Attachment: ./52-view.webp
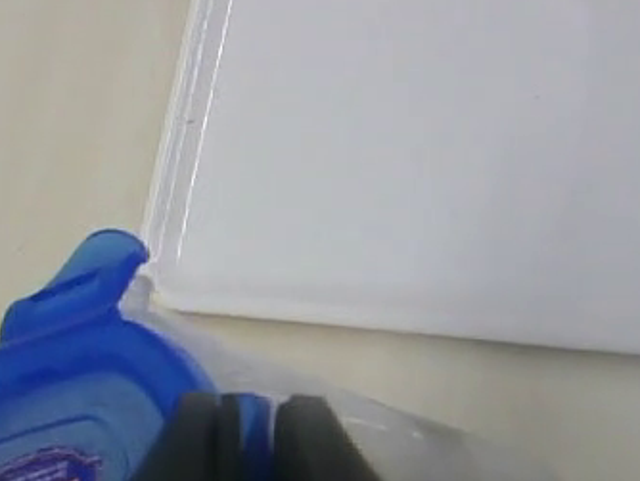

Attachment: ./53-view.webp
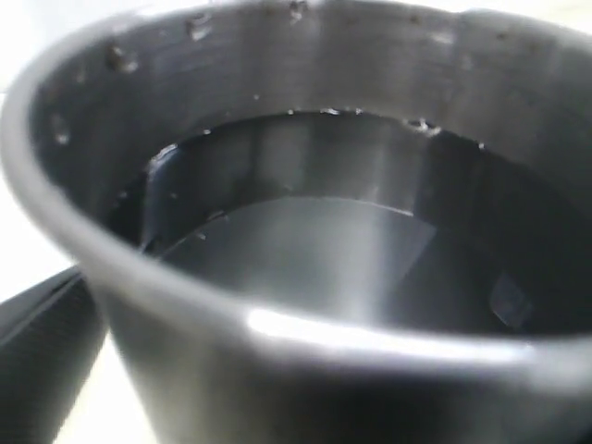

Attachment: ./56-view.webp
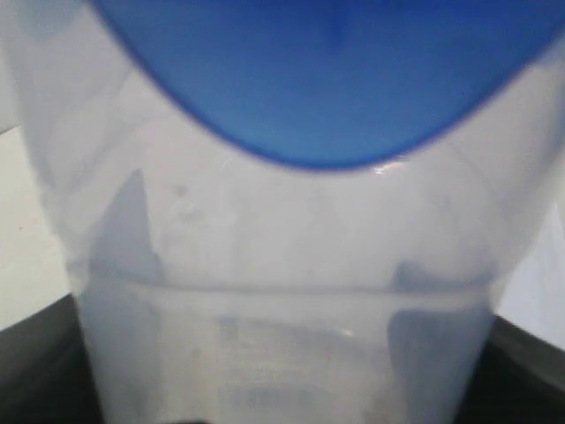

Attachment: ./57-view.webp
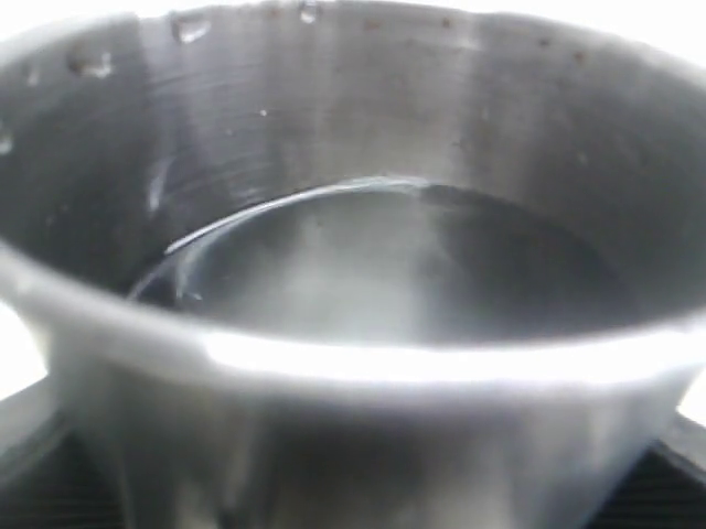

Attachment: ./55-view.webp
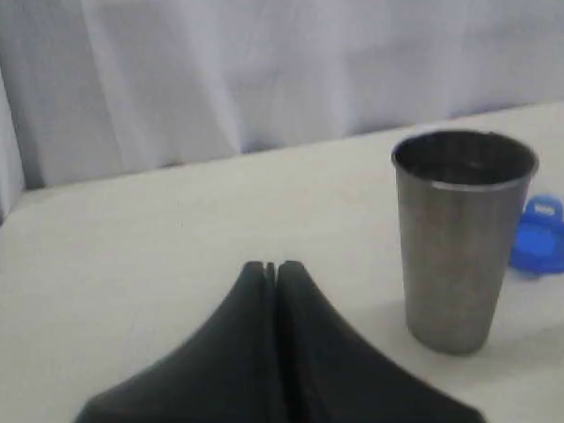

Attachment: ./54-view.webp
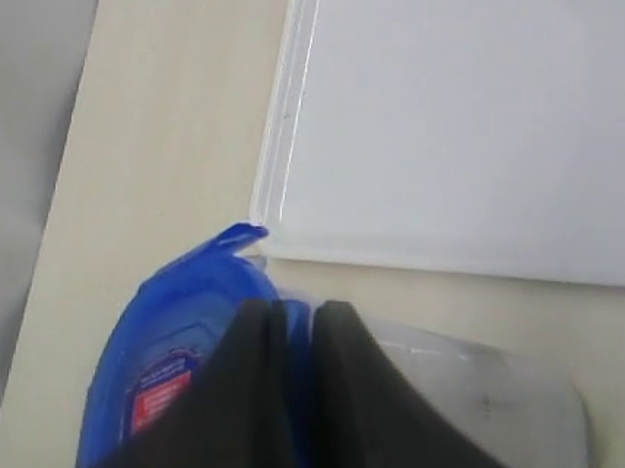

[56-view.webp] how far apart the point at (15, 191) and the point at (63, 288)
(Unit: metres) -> Estimated: 0.15 m.
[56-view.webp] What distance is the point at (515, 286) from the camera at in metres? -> The depth is 0.25 m.
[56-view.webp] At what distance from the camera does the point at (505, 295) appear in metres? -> Looks like 0.24 m.
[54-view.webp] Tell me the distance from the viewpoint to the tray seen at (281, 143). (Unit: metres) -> 0.42 m from the camera.
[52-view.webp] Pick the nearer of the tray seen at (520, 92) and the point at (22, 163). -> Going with the tray seen at (520, 92).
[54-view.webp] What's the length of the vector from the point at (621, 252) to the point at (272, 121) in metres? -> Looks like 0.22 m.
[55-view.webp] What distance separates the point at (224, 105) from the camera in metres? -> Estimated at 0.66 m.
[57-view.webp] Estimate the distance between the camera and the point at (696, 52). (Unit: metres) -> It's about 0.37 m away.
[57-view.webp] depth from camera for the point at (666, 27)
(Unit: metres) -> It's about 0.36 m away.
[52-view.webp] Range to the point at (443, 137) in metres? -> Somewhere near 0.34 m.
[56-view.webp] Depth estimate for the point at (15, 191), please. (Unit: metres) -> Around 0.38 m.
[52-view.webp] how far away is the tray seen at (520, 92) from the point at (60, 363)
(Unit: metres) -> Around 0.21 m.
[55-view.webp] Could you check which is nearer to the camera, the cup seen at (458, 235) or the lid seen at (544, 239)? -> The cup is nearer the lens.
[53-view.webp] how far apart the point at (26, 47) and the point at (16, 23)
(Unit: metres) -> approx 0.02 m
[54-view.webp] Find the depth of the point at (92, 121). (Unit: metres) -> Looks like 0.59 m.
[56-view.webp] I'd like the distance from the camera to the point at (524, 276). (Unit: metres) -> That's 0.25 m.
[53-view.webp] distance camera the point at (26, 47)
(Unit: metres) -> The depth is 0.38 m.
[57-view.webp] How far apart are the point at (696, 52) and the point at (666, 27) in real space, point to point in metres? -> 0.03 m or so.
